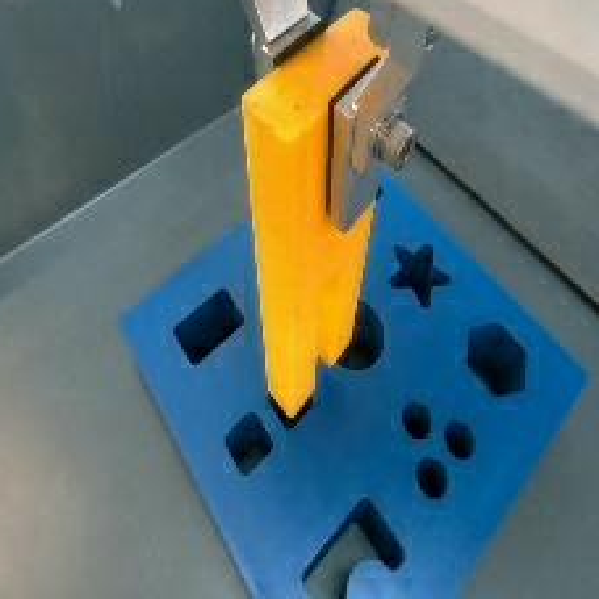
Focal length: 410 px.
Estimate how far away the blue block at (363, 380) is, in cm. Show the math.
True size ≈ 22.4 cm
Opposite edges: (218, 526), (478, 266)
Apparent size = √((478 - 218)² + (526 - 266)²) = 368 px
Distance from the camera = focal length × true size / apparent size = 410 × 22.4 / 368 = 25.0 cm
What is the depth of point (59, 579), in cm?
25.3
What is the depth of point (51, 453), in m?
0.287
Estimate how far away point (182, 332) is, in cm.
28.8
